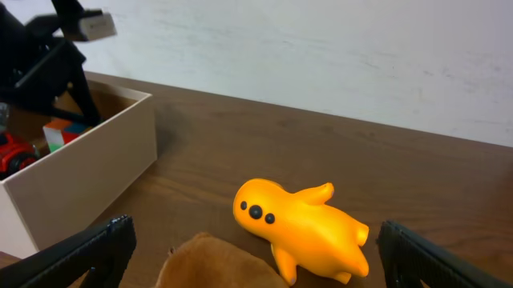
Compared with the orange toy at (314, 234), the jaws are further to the left in the image.
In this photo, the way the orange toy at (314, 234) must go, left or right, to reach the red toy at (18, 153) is left.
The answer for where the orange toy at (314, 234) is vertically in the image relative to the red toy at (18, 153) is down.
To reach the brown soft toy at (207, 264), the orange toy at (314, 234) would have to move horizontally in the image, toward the left.
